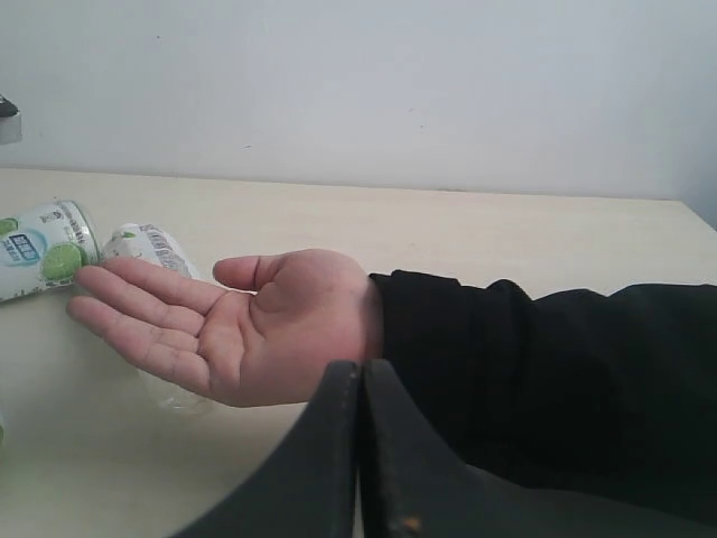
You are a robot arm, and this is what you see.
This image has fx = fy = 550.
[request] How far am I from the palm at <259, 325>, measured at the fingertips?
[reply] About 158 millimetres from the palm at <259, 325>.
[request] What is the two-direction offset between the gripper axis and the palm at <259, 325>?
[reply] It's 46 millimetres to the left and 58 millimetres down in the gripper's frame.
